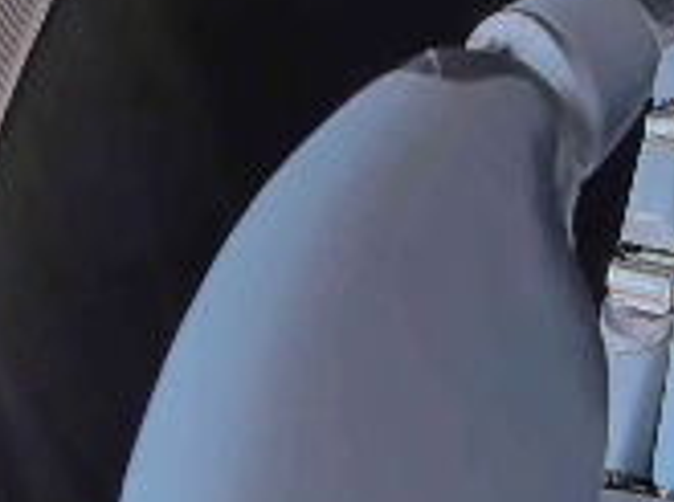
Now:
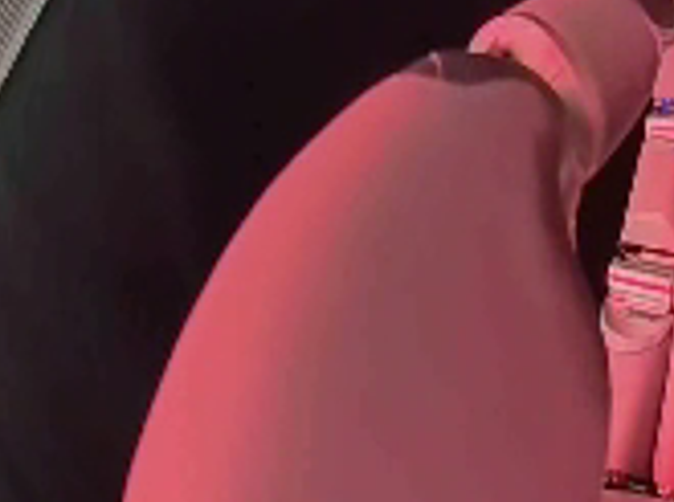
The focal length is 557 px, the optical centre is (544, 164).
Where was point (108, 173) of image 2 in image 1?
[137, 130]
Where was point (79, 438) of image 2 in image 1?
[121, 393]
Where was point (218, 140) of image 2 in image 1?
[247, 86]
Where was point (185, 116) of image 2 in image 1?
[212, 65]
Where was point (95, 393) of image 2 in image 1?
[136, 347]
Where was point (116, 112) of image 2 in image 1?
[142, 70]
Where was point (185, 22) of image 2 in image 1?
out of view
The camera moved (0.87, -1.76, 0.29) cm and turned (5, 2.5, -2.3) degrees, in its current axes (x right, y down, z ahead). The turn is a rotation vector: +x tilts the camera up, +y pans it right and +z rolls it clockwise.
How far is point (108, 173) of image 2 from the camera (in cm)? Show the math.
Same point in image 1: (137, 130)
Lens distortion: too large to triangulate
Depth ≈ 74.2 cm
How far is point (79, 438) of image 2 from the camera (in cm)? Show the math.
Same point in image 1: (121, 393)
Lens distortion: too large to triangulate
Depth ≈ 59.6 cm
